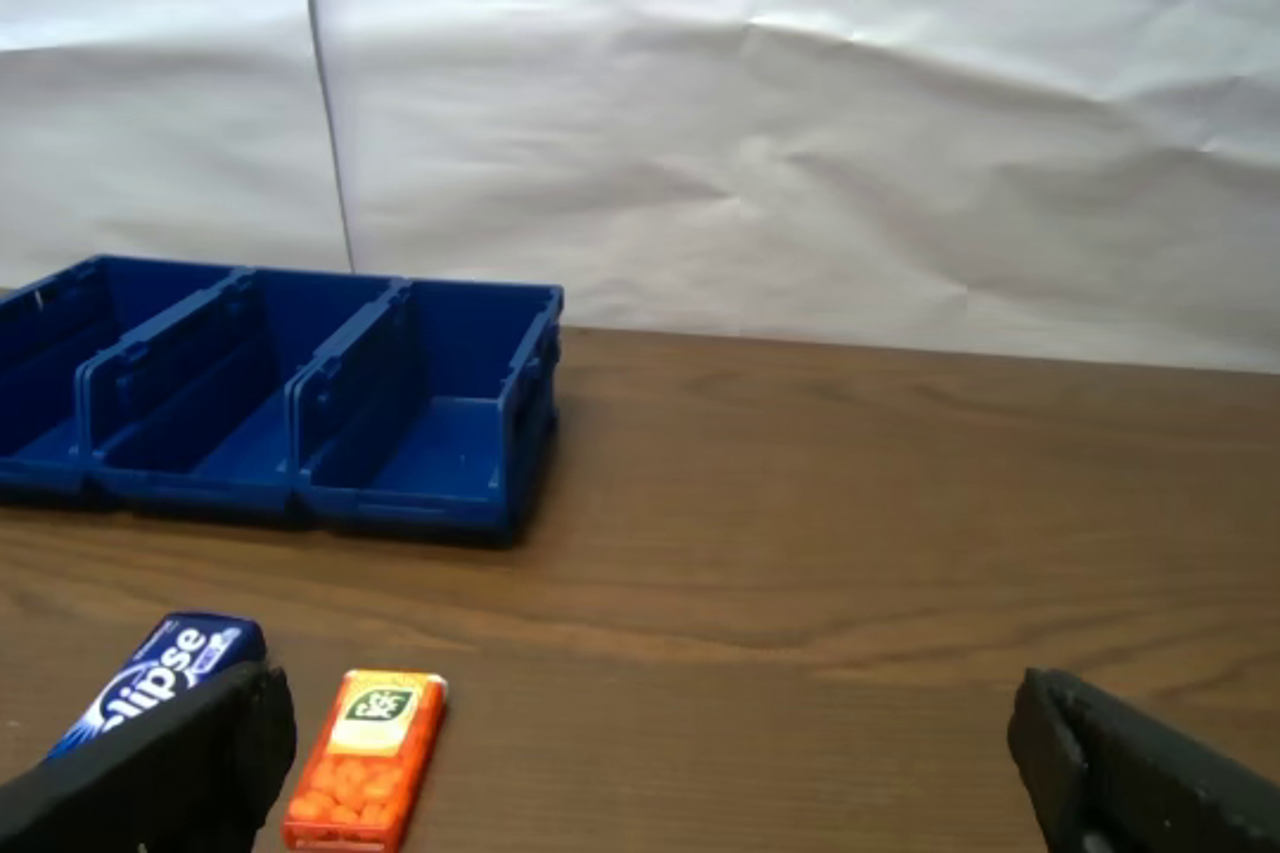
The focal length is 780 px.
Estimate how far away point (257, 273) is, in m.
0.470
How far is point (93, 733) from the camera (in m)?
0.249
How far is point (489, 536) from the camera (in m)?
0.391
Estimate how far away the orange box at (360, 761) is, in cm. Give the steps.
Real size: about 3.8 cm
Opposite edges: (314, 746), (418, 780)
Size in pixels = sqrt((418 - 314)^2 + (780 - 746)^2) = 109 px
Distance from the camera = focal length * real size / size in pixels = 780 * 3.8 / 109 = 27.2 cm
